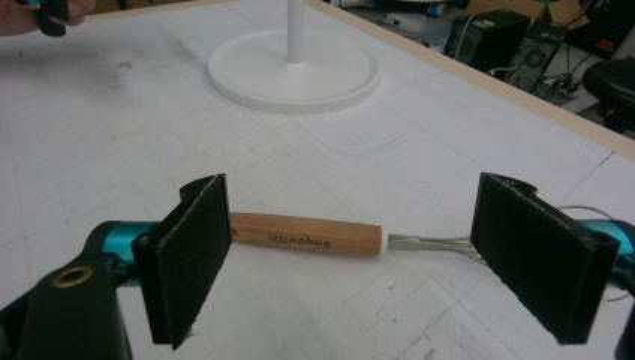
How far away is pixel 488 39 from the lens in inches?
55.74

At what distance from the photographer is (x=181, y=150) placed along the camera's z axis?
277 mm

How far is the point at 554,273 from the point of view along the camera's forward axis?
0.069 m

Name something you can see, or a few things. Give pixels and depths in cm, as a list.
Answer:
- whisk handle (307, 233): 20.0 cm

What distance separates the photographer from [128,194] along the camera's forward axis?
23.8 cm

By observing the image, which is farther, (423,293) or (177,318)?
(423,293)

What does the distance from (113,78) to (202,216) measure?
1.215ft

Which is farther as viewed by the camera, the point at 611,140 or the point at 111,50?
the point at 111,50

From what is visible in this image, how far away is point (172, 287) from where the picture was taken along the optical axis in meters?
0.065

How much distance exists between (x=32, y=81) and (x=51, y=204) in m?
0.216

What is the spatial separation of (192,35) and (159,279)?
49.0 cm

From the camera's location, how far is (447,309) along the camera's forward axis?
18.1 centimetres

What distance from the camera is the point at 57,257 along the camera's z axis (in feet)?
0.646

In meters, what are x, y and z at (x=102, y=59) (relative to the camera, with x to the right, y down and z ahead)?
(-0.266, -0.149, 0.400)

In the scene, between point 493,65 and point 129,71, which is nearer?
point 129,71

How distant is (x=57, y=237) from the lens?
20.7cm

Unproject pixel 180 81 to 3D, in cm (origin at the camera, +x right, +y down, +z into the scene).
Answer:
(-15.5, -11.1, 36.7)

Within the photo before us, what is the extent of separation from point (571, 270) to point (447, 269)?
144 mm
